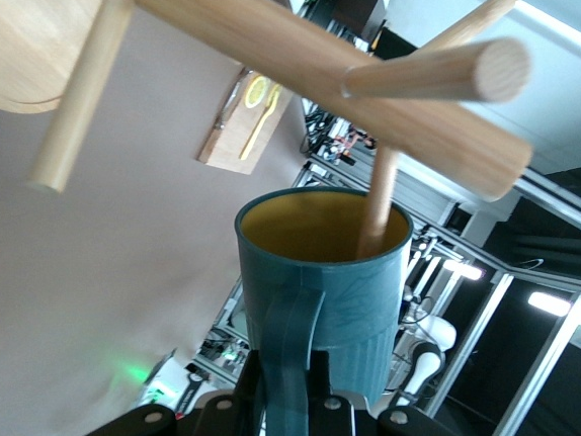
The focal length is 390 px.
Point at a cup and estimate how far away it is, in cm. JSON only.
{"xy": [312, 297], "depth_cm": 14.0}
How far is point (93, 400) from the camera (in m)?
0.832
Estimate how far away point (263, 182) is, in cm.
129.2
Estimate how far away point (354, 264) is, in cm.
14.1
